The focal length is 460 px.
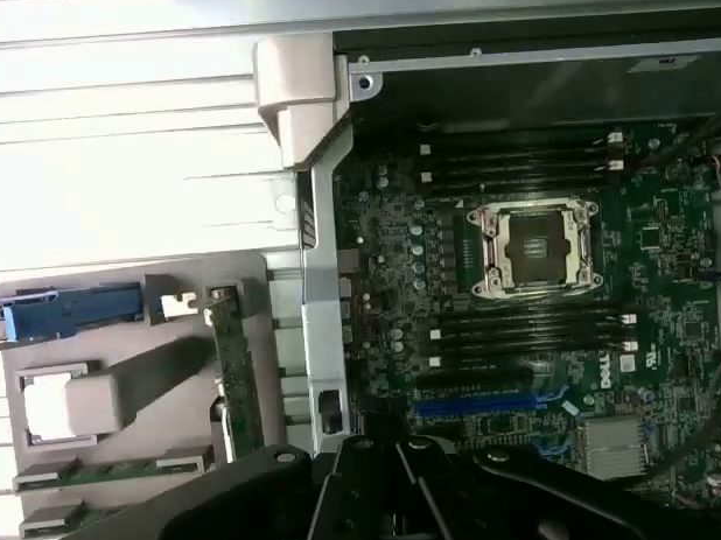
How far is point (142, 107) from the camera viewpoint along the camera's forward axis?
36.7cm

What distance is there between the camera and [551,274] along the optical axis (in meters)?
0.356

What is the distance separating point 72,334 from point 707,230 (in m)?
0.451

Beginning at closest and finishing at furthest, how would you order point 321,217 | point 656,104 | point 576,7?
point 321,217
point 656,104
point 576,7

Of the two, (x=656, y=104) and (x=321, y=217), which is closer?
(x=321, y=217)

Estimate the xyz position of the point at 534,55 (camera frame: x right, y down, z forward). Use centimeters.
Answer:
(8.0, -9.9, 21.1)

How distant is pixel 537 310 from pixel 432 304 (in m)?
0.082

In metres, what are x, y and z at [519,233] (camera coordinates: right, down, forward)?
(0.123, -0.028, 0.355)

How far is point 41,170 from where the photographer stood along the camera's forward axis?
1.205ft

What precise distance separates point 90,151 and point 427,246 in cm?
28.1

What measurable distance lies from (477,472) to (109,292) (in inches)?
10.55

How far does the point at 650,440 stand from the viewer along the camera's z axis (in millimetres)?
362

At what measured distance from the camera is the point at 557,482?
90 mm

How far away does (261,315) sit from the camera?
0.367 meters

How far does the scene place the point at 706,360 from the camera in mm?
361

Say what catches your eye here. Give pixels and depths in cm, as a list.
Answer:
- upright expansion card [235, 372]: 30.4 cm

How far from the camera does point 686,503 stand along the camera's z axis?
364 mm

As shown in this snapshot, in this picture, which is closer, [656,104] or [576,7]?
[656,104]
